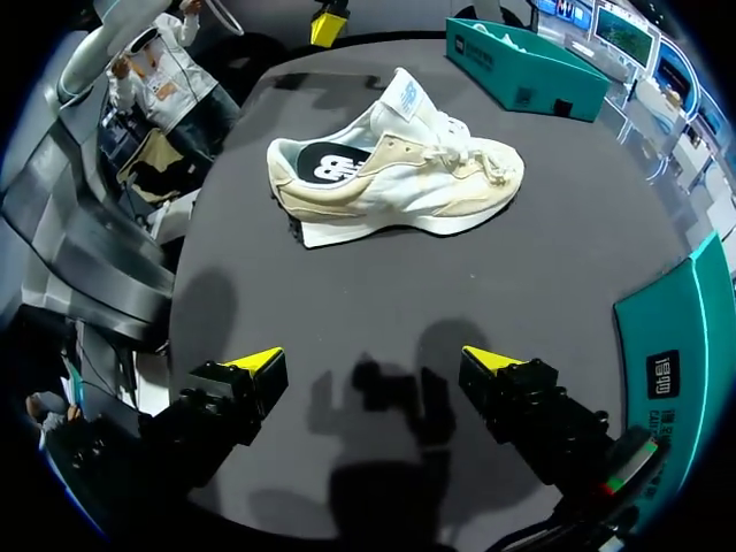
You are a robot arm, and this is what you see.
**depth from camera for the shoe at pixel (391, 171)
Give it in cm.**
Its depth is about 19.8 cm.

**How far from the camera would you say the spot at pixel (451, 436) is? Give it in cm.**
Approximately 17.7 cm.

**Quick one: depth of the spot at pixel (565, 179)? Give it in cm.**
About 27.5 cm from the camera.

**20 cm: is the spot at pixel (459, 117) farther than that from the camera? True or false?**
true

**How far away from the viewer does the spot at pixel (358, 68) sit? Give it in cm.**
It's about 51.1 cm away.

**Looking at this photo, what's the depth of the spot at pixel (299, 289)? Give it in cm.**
Approximately 26.1 cm.

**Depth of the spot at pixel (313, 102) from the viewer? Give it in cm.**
Its depth is about 44.1 cm.

